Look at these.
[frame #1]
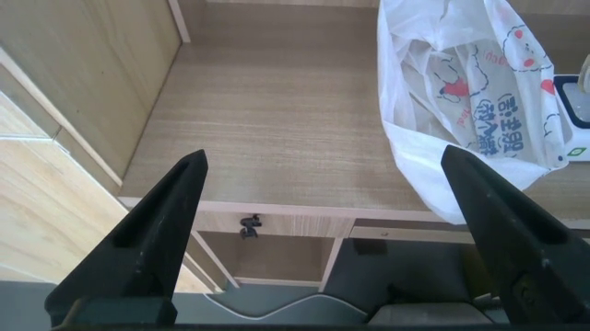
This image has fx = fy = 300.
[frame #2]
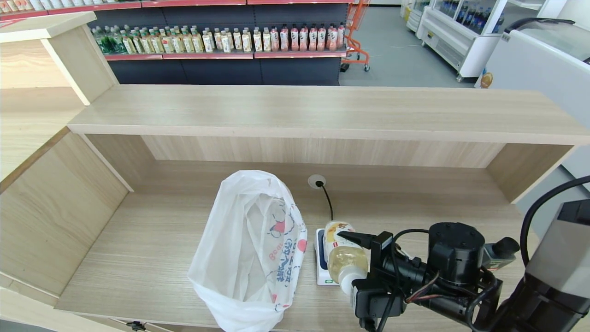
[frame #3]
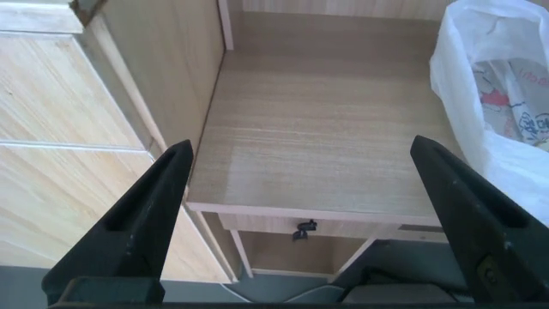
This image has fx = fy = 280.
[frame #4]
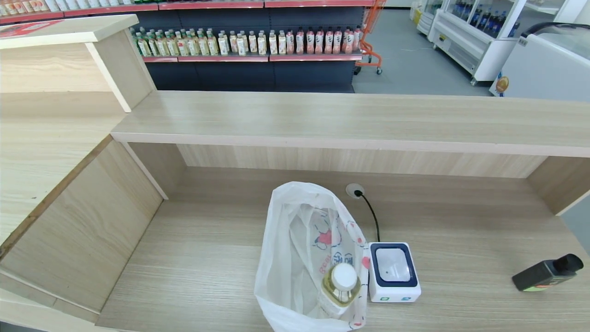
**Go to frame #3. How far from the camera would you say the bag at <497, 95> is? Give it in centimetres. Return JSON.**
{"answer_cm": 49.6}

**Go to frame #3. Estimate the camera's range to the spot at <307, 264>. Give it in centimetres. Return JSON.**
{"answer_cm": 92.1}

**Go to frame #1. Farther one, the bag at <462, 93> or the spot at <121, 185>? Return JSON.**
{"answer": "bag at <462, 93>"}

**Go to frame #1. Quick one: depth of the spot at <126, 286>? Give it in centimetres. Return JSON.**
{"answer_cm": 7.1}

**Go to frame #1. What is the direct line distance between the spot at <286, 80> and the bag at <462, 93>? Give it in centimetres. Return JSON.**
{"answer_cm": 29.5}

